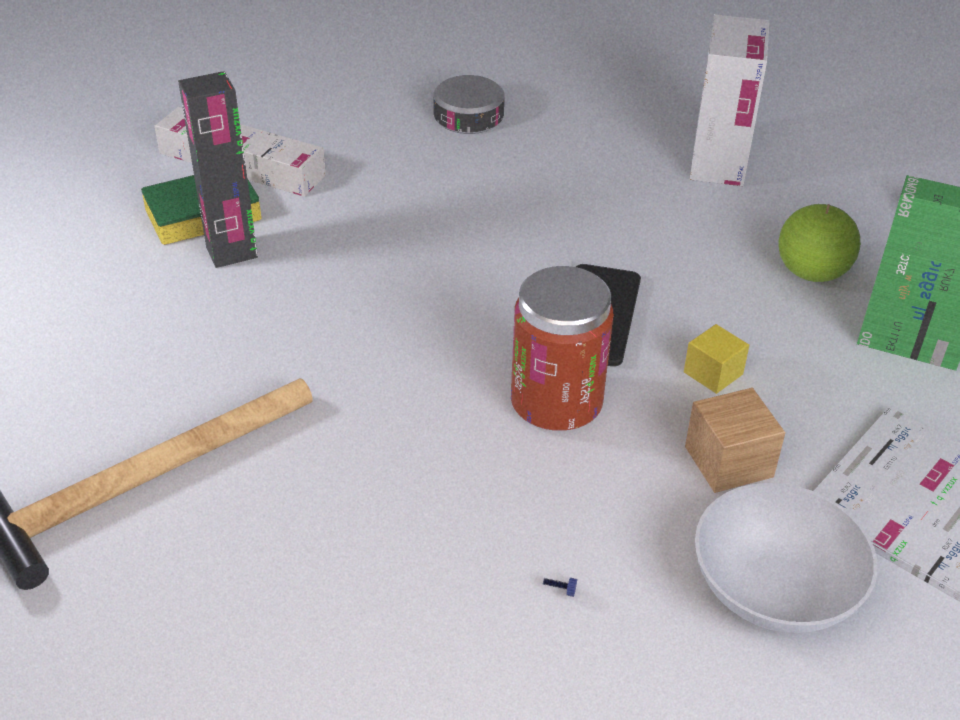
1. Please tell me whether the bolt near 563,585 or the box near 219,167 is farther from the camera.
The box
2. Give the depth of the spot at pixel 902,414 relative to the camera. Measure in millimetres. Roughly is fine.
1129 millimetres
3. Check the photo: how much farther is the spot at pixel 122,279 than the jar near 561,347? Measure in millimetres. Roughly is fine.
225 millimetres
